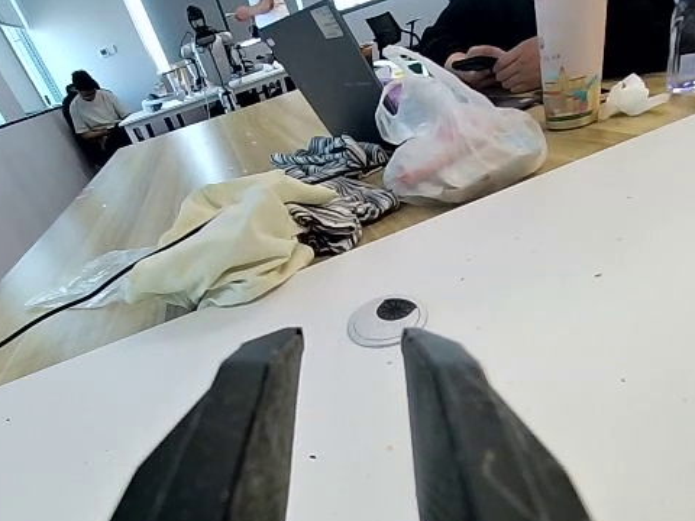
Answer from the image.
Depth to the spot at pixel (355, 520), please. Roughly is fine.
about 18 centimetres
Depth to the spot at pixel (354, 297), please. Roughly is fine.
about 33 centimetres
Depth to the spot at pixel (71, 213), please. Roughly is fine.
about 78 centimetres
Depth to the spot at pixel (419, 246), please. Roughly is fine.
about 37 centimetres
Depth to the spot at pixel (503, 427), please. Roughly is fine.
about 6 centimetres
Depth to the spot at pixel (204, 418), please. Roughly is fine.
about 6 centimetres
